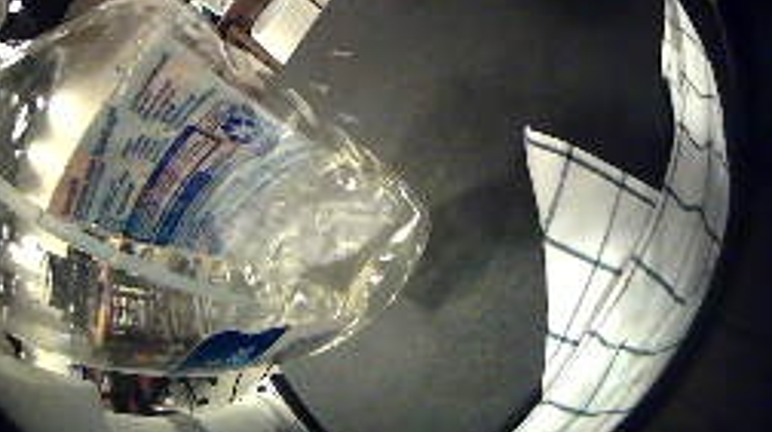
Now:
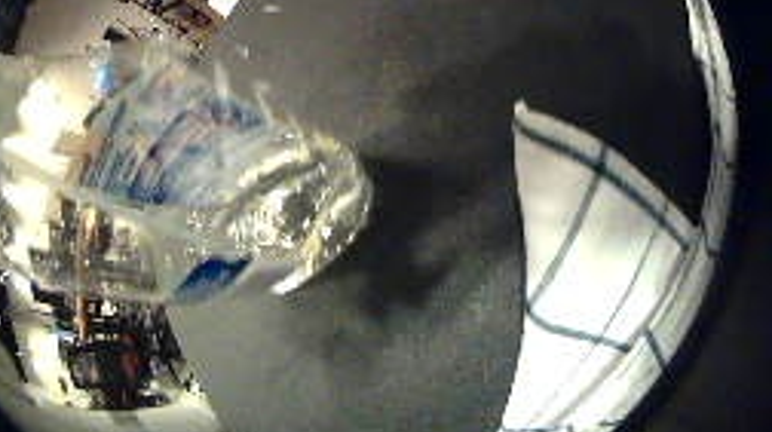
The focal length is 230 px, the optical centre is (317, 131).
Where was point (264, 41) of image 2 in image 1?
[335, 78]
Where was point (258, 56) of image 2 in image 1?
[331, 90]
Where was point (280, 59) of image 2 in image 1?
[353, 93]
